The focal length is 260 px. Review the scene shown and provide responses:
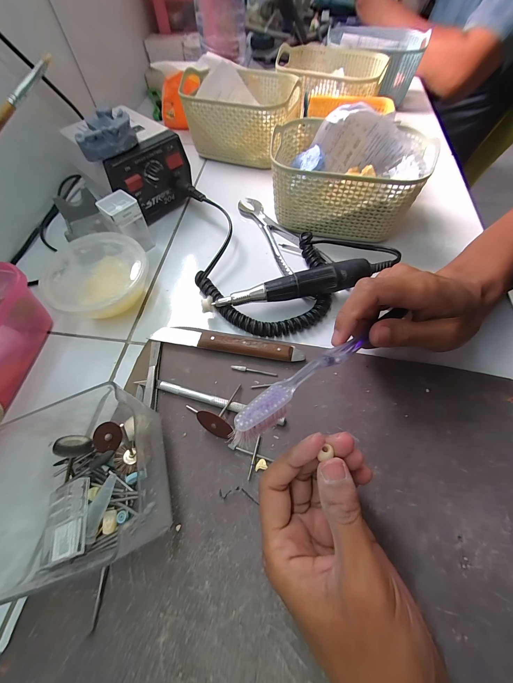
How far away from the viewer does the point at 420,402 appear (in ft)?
0.758

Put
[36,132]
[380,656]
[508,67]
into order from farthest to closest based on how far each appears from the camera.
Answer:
1. [508,67]
2. [36,132]
3. [380,656]

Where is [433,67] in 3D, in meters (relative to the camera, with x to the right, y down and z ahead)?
(0.362, -0.560, 0.539)

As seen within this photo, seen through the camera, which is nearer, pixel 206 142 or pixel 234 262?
pixel 234 262

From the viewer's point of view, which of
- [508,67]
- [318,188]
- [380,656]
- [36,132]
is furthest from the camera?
[508,67]

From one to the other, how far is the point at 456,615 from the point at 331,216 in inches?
13.68

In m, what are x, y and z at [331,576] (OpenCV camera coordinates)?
(0.039, 0.122, 0.137)

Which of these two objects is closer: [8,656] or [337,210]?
[8,656]

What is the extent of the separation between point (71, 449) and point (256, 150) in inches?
17.05

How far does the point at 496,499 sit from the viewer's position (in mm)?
195

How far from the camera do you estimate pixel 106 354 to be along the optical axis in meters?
0.269

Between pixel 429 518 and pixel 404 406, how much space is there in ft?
0.266

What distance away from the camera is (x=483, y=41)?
523mm

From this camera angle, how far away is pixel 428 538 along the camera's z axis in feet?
0.607

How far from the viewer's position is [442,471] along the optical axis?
20.5cm

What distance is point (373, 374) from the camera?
244 mm

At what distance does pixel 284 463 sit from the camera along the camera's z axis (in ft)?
0.515

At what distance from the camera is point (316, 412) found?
9.04 inches

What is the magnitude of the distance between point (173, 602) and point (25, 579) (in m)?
0.089

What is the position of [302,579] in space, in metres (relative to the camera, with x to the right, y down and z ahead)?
(0.024, 0.125, 0.139)

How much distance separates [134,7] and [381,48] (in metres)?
0.477

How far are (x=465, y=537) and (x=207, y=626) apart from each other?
0.603ft
